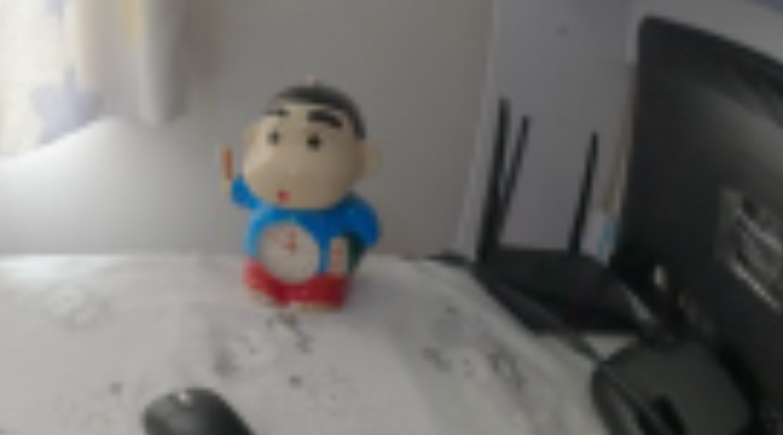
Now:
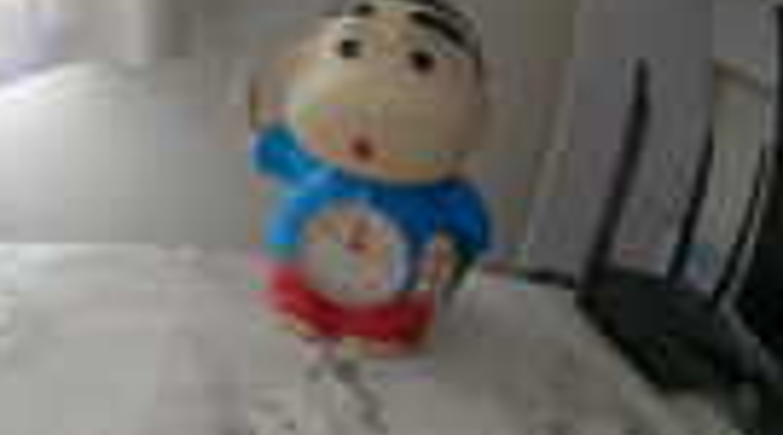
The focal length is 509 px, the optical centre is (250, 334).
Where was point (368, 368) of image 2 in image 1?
[304, 319]
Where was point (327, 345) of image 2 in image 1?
[280, 307]
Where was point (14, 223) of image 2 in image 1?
[59, 241]
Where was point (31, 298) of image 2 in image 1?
[96, 290]
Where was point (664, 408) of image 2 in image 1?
[533, 343]
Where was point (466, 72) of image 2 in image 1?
[346, 140]
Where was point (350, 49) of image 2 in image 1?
[275, 137]
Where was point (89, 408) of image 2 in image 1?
[141, 346]
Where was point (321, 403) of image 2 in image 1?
[273, 338]
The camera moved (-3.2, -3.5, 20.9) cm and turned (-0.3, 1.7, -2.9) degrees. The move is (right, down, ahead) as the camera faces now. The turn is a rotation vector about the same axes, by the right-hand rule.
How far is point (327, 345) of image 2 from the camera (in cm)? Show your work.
In image 1: (280, 307)
Lens distortion: small
Corrected for the turn = (280, 307) rotated by (0.3, -1.7, 2.9) degrees = (266, 306)
Shift in x = 266 - 327 = -61 px
Pixels from centre = 266 - 250 = 16 px
Depth = (focal length * move right - pixels from centre * move ahead) / shift = (509 * (-3.2) - 16 * 20.9) / (-61) = (-1628.8 - 334.4) / (-61) = -1963.2 / (-61) = 32.2 cm
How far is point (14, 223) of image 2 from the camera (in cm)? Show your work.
In image 1: (59, 241)
Lens distortion: too large to triangulate
Depth: about 66.6 cm
